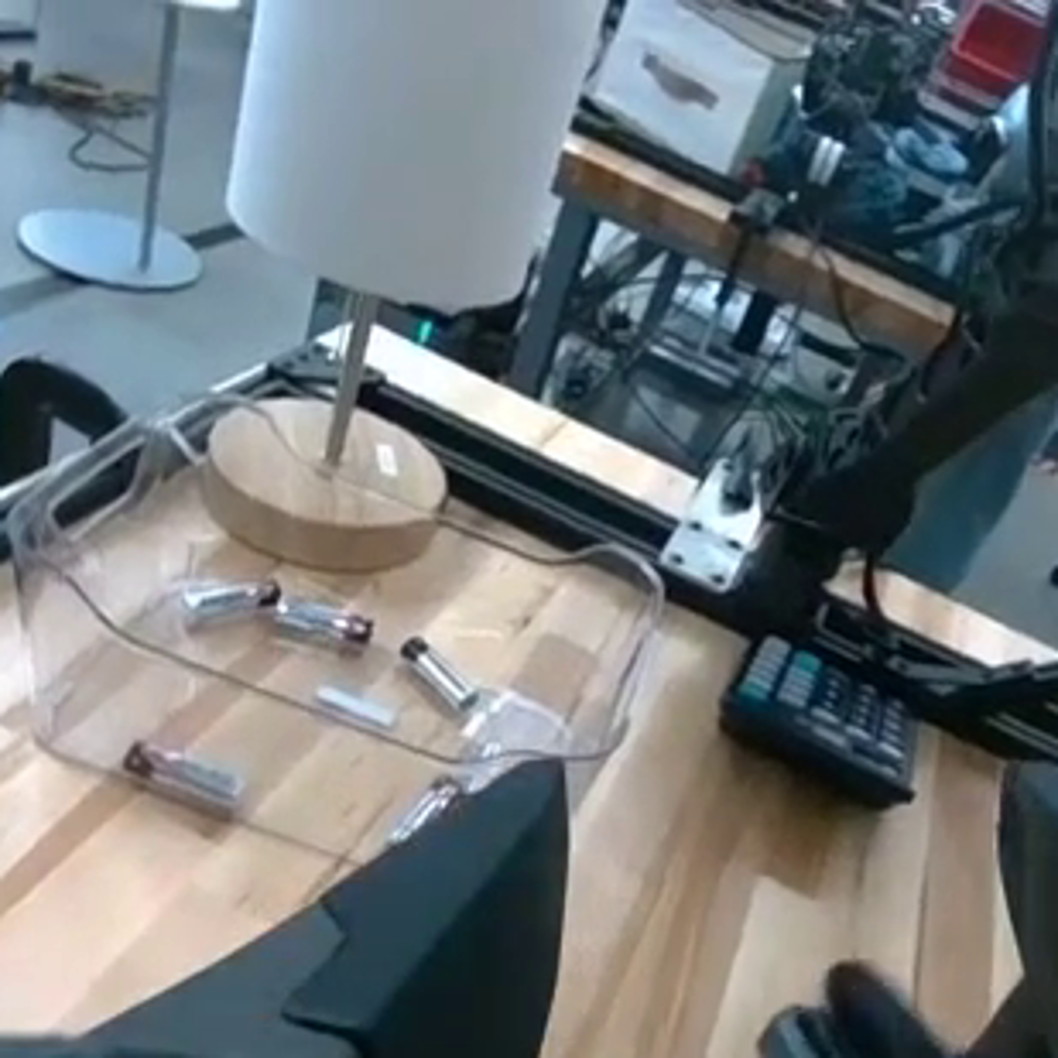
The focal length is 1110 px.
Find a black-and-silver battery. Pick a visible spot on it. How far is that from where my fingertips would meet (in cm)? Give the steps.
Where the fingertips would meet: at (802, 820), depth ≈ 11.0 cm
Black-and-silver battery: at (200, 785), depth ≈ 48.4 cm
Ahead = object depth - fingertip depth = 48.4 - 11.0 = 37.4 cm
Right of the fingertips ≈ -22.9 cm
Down from the fingertips ≈ 5.1 cm
Straight-line distance = sqrt(ahead^2 + right^2 + down^2) = sqrt(37.4^2 + (-22.9)^2 + 5.1^2) = 44.1 cm
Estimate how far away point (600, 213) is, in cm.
178.4
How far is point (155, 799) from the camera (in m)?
0.473
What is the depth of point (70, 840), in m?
0.442
